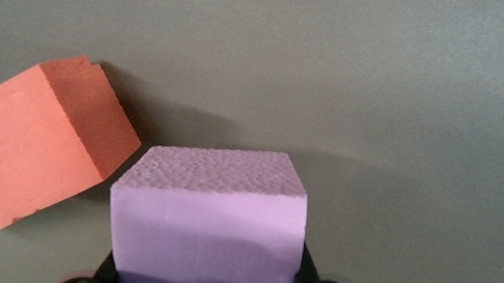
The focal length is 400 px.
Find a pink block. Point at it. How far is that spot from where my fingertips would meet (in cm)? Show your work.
Where the fingertips would meet: at (213, 264), depth ≈ 16.4 cm
Pink block: at (47, 134), depth ≈ 17.7 cm
Ahead = object depth - fingertip depth = 17.7 - 16.4 = 1.3 cm
Right of the fingertips ≈ -7.4 cm
Down from the fingertips ≈ -5.3 cm
Total distance = √(ahead² + right² + down²) = √(1.3² + (-7.4)² + (-5.3)²) = 9.2 cm
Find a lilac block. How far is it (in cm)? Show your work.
Position in the image: (208, 221)
Edge pixels: (113, 251), (301, 251)
Apparent size = 301 - 113 = 188 px
Physical size ≈ 5.6 cm
Distance = focal length × physical size / apparent size = 400 × 5.6 / 188 = 11.9 cm
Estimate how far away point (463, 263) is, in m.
0.237
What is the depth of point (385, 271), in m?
0.243
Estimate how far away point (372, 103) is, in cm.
22.1
